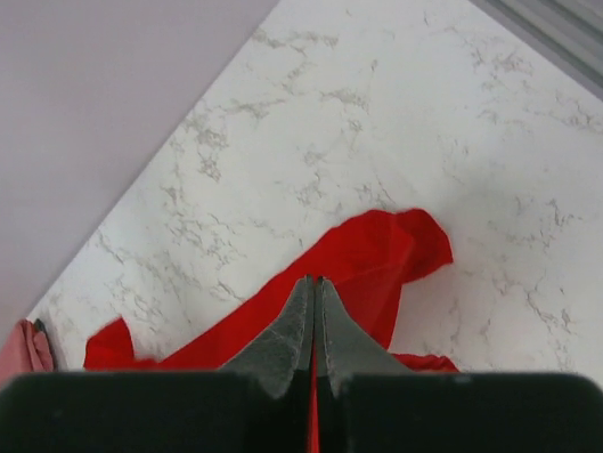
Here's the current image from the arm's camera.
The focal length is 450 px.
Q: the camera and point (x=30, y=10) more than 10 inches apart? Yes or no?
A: yes
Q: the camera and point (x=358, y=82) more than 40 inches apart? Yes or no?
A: no
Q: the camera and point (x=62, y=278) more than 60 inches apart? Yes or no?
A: no
